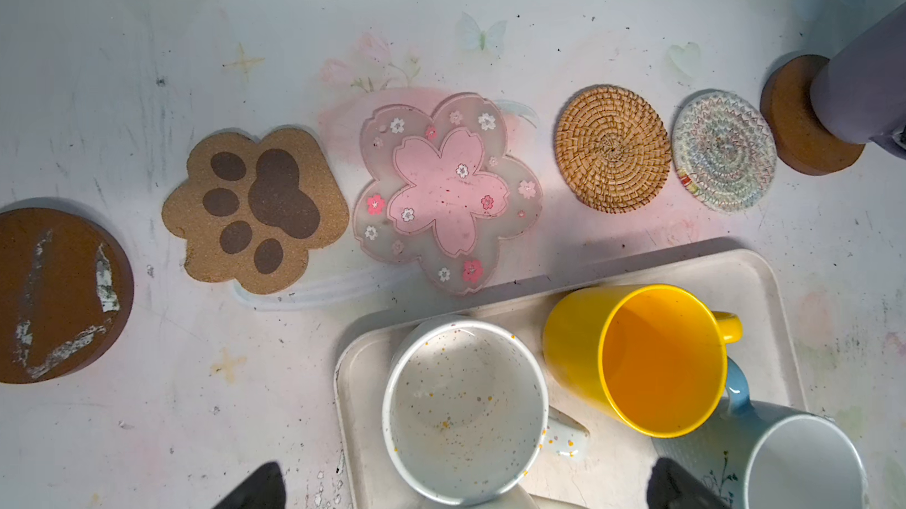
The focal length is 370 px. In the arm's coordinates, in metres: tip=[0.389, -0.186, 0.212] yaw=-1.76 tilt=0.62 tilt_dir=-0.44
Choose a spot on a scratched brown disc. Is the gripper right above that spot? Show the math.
Scratched brown disc: pixel (38, 269)
Spot straight below the gripper: (425, 355)
Error right in the picture ≈ -0.257 m
Error up in the picture ≈ 0.061 m
Picture right, in the arm's axes = (cos(yaw), sin(yaw)) = (cos(-1.76), sin(-1.76)) = (-0.188, -0.982)
Picture up, in the arm's axes = (-sin(yaw), cos(yaw)) = (0.982, -0.188)
Move = error right × picture right + error up × picture up = -0.257 × (-0.188, -0.982) + 0.061 × (0.982, -0.188) = (0.108, 0.241) m
Goal = tip + move = (0.389, -0.186) + (0.108, 0.241) = (0.497, 0.055) m
Distance to move = √(0.108² + 0.241²) = 0.264 m
Lined up (within 0.02 m)? 0.264 ≥ 0.02, so no
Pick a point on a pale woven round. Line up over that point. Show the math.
Pale woven round: pixel (612, 142)
Spot straight below the gripper: (425, 355)
Error right in the picture ≈ 0.163 m
Error up in the picture ≈ 0.167 m
Picture right, in the arm's axes = (cos(yaw), sin(yaw)) = (cos(-1.76), sin(-1.76)) = (-0.188, -0.982)
Picture up, in the arm's axes = (-sin(yaw), cos(yaw)) = (0.982, -0.188)
Move = error right × picture right + error up × picture up = 0.163 × (-0.188, -0.982) + 0.167 × (0.982, -0.188) = (0.133, -0.191) m
Goal = tip + move = (0.389, -0.186) + (0.133, -0.191) = (0.522, -0.377) m
Distance to move = √(0.133² + (-0.191)²) = 0.233 m
Already lined up (within 0.02 m)? 0.233 ≥ 0.02, so no
